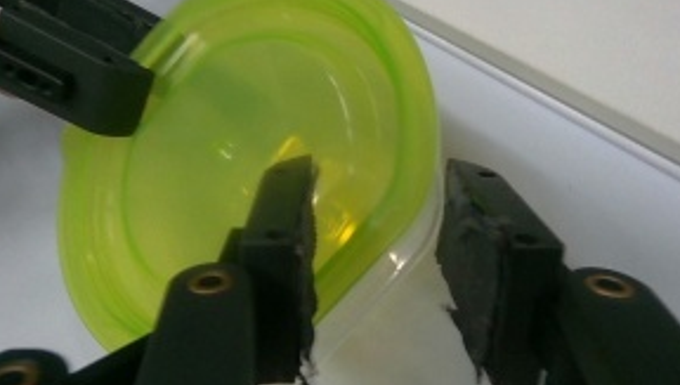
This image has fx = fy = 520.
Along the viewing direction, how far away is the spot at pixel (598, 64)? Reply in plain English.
Looking through the camera, the spot at pixel (598, 64) is about 176 mm away.
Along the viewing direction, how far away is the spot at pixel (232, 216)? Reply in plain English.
Looking through the camera, the spot at pixel (232, 216) is about 134 mm away.
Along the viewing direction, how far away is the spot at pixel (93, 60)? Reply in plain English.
Looking through the camera, the spot at pixel (93, 60) is about 109 mm away.
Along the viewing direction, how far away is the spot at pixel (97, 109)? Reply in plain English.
Looking through the camera, the spot at pixel (97, 109) is about 118 mm away.
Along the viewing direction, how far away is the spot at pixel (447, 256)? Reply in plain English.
Looking through the camera, the spot at pixel (447, 256) is about 104 mm away.
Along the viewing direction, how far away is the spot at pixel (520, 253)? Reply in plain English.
Looking through the camera, the spot at pixel (520, 253) is about 74 mm away.
